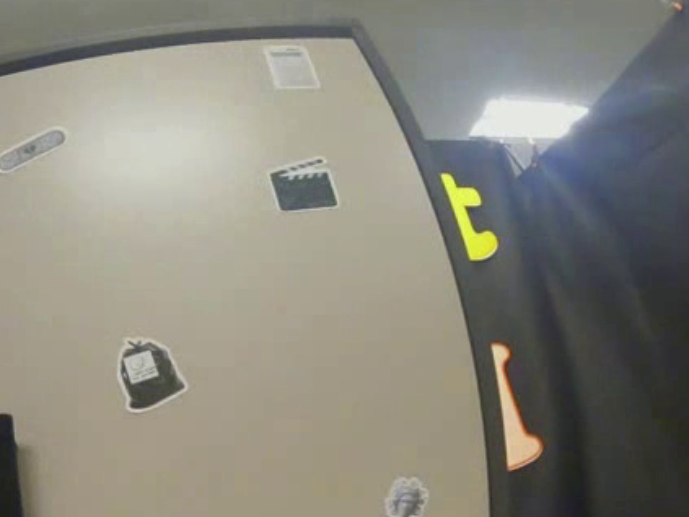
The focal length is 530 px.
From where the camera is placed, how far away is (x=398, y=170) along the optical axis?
0.406 meters

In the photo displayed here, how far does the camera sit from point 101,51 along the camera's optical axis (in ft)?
1.340

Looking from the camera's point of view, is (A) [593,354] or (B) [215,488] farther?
(A) [593,354]

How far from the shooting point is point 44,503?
25.5 centimetres

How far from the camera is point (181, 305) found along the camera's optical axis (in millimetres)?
328

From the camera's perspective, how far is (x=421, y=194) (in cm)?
40.1

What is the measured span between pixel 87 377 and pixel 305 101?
29.1 centimetres

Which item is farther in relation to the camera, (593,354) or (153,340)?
(593,354)

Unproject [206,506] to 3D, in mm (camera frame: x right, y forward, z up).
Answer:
(-76, 281, -170)

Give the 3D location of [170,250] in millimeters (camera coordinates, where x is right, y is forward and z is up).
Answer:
(-114, 341, 8)

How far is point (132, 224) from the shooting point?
343 millimetres

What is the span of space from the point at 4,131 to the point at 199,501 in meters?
0.354

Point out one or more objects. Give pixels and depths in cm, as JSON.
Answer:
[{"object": "cabinet", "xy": [212, 419], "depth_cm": 30.3}]

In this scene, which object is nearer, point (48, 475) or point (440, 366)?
point (48, 475)

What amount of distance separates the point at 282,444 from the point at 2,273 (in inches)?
9.09

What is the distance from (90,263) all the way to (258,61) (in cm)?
24.5

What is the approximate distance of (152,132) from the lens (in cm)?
37.7

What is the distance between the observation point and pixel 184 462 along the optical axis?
289 millimetres
